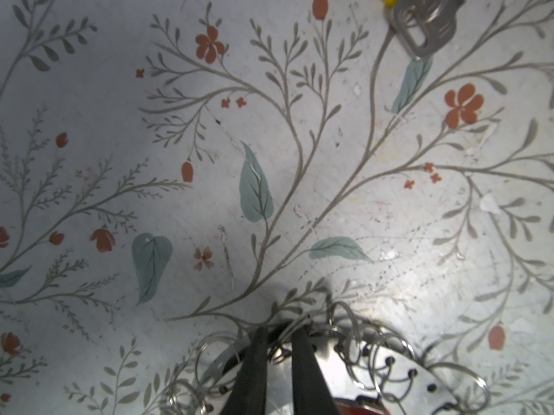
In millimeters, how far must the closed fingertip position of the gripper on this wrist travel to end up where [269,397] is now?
39

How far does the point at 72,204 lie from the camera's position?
11.2 centimetres

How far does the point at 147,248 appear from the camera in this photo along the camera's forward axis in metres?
0.11

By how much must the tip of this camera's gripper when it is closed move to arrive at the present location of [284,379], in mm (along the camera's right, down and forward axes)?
(4, 26, 17)

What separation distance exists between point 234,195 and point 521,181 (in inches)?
4.69

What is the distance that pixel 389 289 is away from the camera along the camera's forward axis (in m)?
0.10

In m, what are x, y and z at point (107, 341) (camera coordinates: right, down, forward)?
(-0.086, 0.064, 0.118)

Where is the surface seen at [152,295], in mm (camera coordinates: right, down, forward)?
(-60, 40, 113)

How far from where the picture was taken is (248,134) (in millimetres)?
102

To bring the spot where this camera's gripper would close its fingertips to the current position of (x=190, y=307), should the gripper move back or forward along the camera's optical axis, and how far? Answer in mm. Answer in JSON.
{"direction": "forward", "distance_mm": 18}

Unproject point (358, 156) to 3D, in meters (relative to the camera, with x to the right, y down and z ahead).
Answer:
(0.034, -0.020, 0.099)

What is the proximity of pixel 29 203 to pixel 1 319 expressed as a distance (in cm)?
6.2

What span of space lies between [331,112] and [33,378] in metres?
0.20

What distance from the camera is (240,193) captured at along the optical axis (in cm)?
10.5

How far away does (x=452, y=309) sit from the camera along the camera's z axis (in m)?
0.10

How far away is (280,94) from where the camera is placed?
99 mm

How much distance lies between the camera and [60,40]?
0.343 feet

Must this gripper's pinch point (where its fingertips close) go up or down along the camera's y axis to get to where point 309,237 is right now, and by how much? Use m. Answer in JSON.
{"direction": "up", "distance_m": 0.039}

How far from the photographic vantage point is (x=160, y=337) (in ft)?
0.38

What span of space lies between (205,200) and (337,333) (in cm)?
8.3

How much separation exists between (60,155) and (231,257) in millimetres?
92

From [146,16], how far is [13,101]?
74mm

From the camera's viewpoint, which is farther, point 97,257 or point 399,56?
point 97,257

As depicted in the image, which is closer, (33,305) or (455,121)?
(455,121)
